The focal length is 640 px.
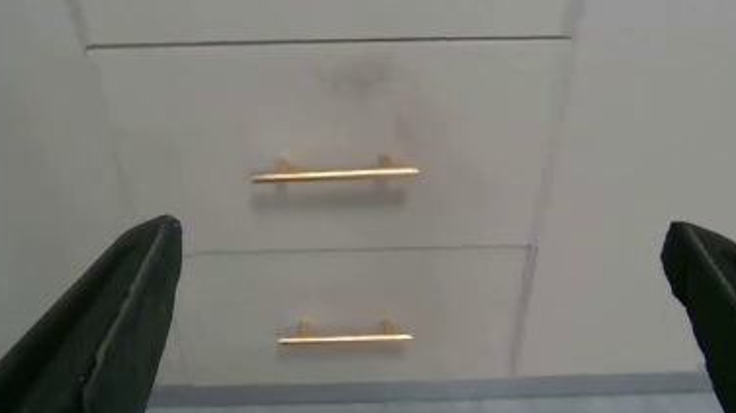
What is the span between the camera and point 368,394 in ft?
2.81

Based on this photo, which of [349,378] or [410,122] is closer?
[410,122]

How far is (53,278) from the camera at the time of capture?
2.217 feet

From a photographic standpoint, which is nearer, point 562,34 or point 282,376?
point 562,34

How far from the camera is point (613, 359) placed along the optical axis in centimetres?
77.0

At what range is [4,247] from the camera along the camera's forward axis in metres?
0.65

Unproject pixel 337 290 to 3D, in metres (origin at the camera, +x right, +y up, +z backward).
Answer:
(-0.033, -0.091, -0.686)

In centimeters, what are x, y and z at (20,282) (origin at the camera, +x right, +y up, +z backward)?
(-36.6, -8.1, -67.8)

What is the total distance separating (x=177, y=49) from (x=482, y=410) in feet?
1.98

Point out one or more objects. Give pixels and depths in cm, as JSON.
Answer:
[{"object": "drawers", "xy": [337, 118], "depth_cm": 56.7}]

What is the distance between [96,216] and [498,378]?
0.49 m

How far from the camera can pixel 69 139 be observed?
1.899ft

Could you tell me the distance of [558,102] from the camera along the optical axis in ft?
1.85

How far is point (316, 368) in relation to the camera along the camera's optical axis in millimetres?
761

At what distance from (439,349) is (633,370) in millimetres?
254

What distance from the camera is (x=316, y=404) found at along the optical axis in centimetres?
86.3

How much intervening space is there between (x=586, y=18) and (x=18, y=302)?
2.076 feet
